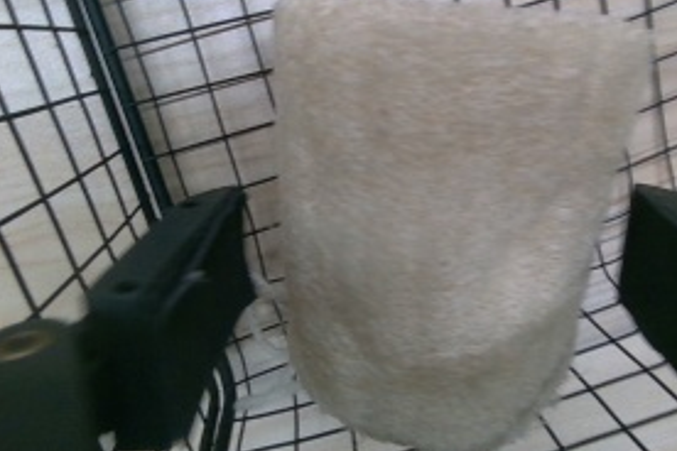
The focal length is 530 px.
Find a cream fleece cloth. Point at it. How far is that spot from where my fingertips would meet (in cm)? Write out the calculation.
Where the fingertips would meet: at (428, 219), depth ≈ 11.4 cm
Cream fleece cloth: at (440, 221), depth ≈ 7.9 cm
Forward = object depth - fingertip depth = 7.9 - 11.4 = -3.5 cm
Right of the fingertips ≈ -0.1 cm
Down from the fingertips ≈ -0.2 cm
Distance = √(forward² + right² + down²) = √((-3.5)² + (-0.1)² + (-0.2)²) = 3.5 cm
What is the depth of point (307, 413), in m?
0.154
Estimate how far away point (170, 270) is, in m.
0.071
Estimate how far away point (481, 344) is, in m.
0.084
